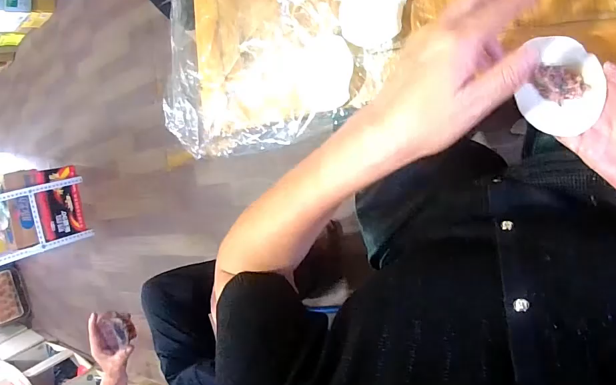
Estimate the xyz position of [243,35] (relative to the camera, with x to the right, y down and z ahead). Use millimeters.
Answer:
(-90, -201, 501)

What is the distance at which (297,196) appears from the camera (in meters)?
0.319

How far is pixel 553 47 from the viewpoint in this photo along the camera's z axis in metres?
0.263

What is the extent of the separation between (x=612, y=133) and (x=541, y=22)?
0.462ft

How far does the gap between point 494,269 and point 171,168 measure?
5.108 ft

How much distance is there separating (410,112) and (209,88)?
1.223ft

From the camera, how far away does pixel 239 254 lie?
0.362 meters

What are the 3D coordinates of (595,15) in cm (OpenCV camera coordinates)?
(27.0, -17.8, 29.8)

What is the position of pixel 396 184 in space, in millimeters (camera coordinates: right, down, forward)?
(116, -11, 527)

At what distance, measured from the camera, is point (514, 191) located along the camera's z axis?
0.361 m

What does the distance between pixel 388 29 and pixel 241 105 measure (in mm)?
213

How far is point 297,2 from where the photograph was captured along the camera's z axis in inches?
17.81

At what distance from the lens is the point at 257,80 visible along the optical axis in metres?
0.501

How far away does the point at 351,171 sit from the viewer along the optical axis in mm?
280

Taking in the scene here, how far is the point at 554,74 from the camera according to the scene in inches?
10.52

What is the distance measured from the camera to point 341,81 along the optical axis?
1.447 feet
